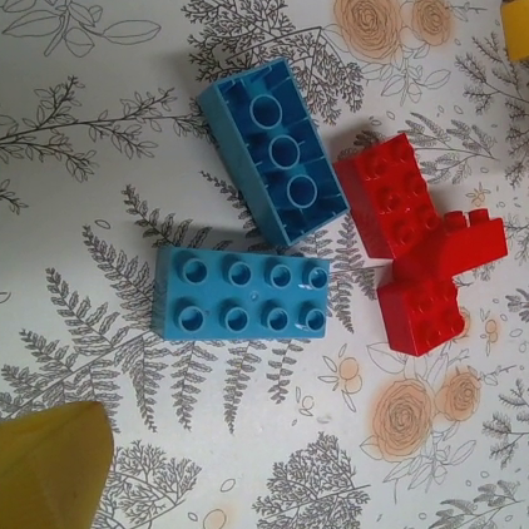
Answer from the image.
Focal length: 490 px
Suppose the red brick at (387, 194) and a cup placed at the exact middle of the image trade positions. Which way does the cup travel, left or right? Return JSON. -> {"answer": "right"}
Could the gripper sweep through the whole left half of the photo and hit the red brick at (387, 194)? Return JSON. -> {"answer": "no"}
